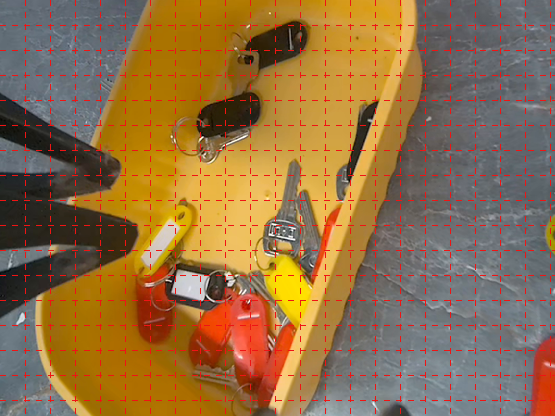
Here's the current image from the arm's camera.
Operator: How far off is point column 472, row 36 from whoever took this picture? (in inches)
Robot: 8.5
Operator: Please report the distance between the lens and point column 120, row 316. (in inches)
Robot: 11.3
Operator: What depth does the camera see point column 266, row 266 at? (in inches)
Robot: 10.2
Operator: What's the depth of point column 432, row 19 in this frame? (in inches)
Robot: 9.0
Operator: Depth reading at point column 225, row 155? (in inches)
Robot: 11.4
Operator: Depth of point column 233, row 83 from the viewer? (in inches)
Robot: 11.4
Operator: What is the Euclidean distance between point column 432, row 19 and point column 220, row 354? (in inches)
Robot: 8.4
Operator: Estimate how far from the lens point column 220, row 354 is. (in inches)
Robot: 10.5
